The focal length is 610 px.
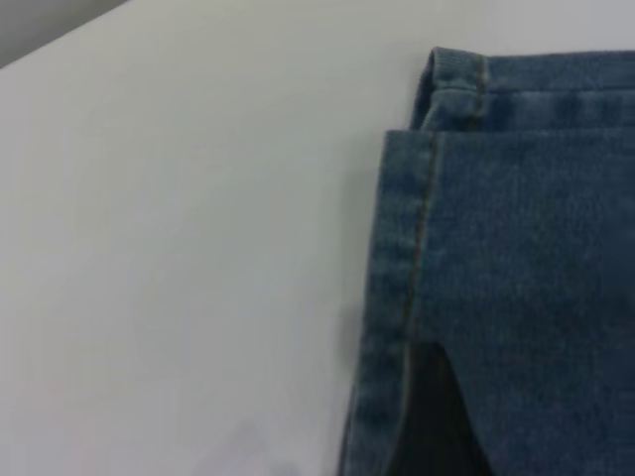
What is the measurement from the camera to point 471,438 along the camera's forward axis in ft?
0.30

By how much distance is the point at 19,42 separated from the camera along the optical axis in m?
0.41

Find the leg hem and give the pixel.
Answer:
[407,249]

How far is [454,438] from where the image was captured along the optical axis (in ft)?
0.29

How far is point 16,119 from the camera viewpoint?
1.085ft

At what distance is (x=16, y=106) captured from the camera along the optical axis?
1.098 feet

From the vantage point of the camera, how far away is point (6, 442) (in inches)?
10.45

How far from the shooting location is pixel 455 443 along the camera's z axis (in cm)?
8.8

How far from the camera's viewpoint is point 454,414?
0.10 m
